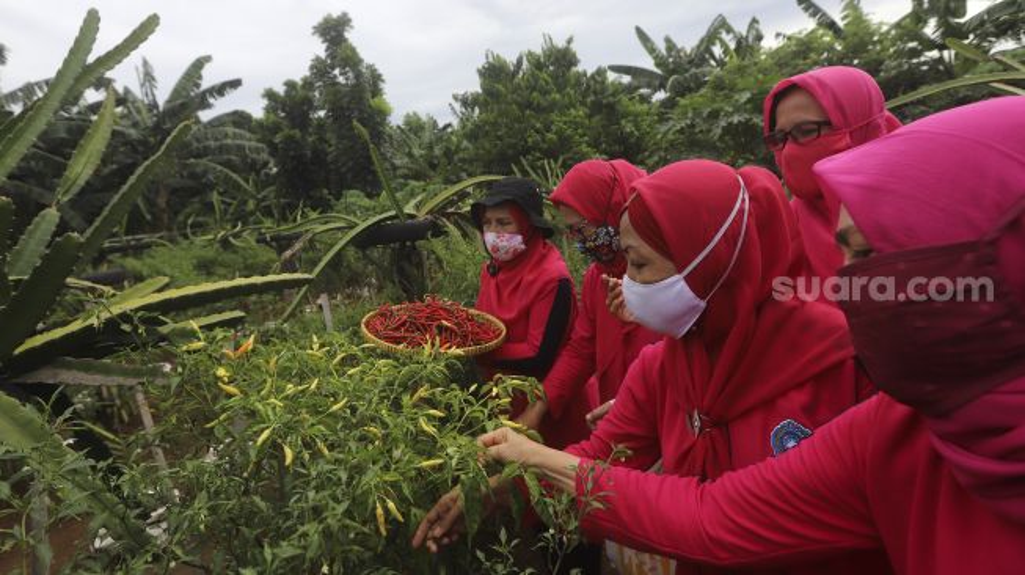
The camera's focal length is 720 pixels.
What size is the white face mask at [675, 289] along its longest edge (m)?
0.28 metres

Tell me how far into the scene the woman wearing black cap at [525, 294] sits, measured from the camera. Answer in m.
2.10 metres

